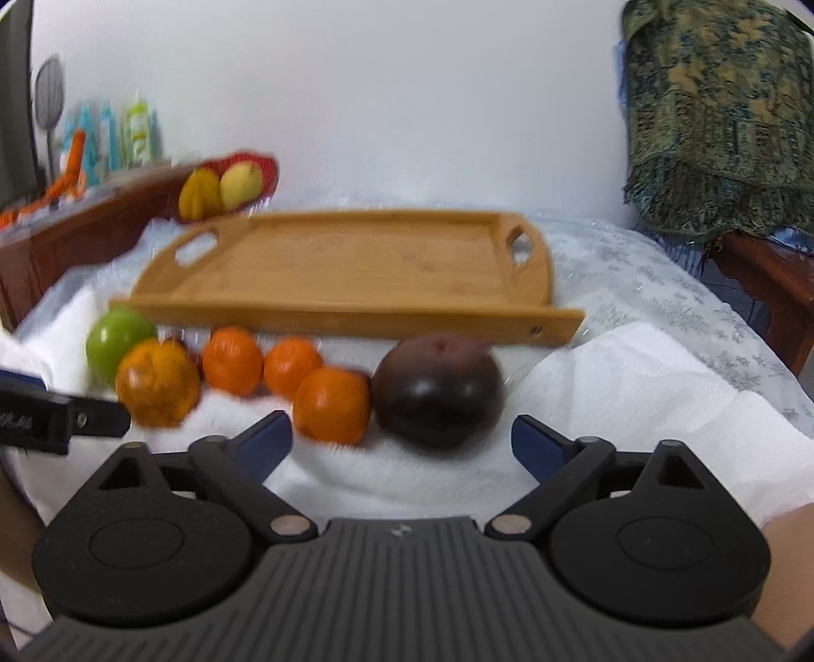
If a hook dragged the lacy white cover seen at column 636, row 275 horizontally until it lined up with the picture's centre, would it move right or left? Left.
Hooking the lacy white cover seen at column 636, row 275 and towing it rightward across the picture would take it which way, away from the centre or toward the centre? Away from the centre.
